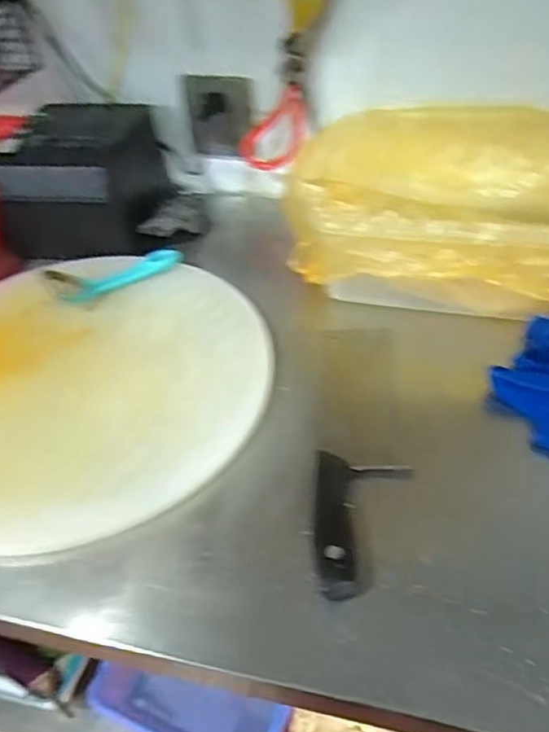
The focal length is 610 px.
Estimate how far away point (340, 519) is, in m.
0.508
